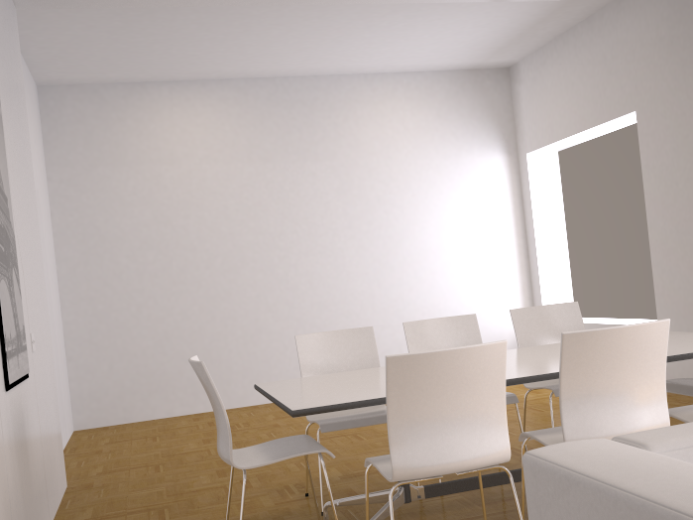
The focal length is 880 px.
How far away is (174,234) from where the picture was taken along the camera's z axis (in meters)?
9.33

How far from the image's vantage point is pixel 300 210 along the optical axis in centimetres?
964

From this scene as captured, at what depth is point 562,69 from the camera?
9008 millimetres

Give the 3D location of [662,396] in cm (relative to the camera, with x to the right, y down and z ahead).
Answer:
(127, 55, 347)

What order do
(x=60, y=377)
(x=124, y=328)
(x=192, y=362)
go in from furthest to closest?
(x=124, y=328) > (x=60, y=377) > (x=192, y=362)

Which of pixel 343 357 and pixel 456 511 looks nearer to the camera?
pixel 456 511

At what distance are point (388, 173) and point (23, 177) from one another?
16.3ft

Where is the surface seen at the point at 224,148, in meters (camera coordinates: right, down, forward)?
(-1.30, -1.19, 9.49)

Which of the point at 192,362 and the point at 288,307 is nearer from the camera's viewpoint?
the point at 192,362

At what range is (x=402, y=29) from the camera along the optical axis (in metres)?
8.25

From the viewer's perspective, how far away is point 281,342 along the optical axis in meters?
9.52

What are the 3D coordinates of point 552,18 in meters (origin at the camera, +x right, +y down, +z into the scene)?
(1.97, -2.30, 8.36)

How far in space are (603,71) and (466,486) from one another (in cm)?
526

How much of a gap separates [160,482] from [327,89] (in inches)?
205

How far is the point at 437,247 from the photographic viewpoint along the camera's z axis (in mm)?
9968

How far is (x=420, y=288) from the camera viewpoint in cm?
990

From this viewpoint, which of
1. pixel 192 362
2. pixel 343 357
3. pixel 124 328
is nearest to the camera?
pixel 192 362

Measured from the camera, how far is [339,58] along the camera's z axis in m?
9.10

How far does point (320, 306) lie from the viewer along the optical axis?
964 cm

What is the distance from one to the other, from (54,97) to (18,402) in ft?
18.0

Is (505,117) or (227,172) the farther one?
(505,117)

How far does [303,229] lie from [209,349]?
1635mm

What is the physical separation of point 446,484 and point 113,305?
18.8 ft
